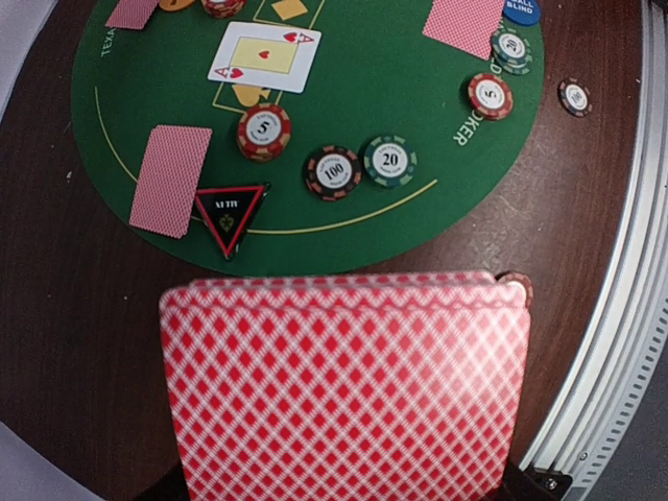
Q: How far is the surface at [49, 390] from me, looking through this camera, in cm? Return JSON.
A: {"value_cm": 28.6}
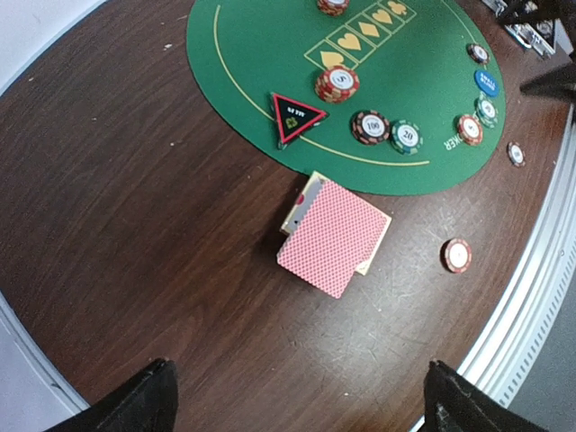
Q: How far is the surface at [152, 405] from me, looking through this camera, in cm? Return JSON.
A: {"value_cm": 7.6}
